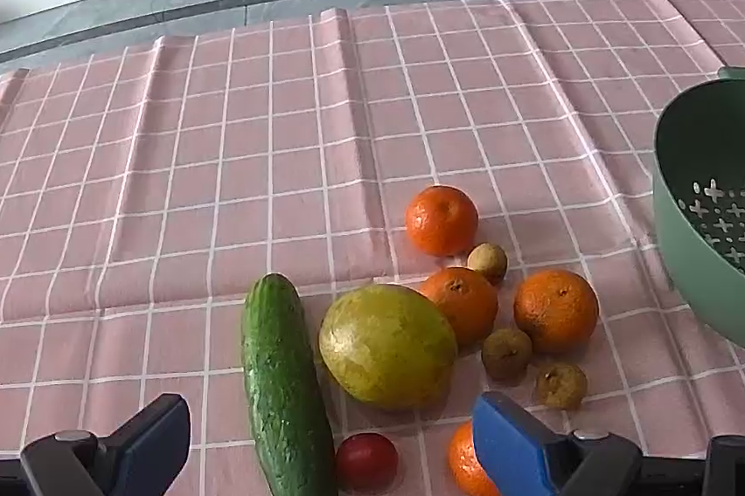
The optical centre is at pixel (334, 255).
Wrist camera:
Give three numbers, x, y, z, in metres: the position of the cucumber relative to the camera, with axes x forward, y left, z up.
(0.306, 0.020, -0.074)
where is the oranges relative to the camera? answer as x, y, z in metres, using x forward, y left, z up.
(0.323, -0.118, -0.031)
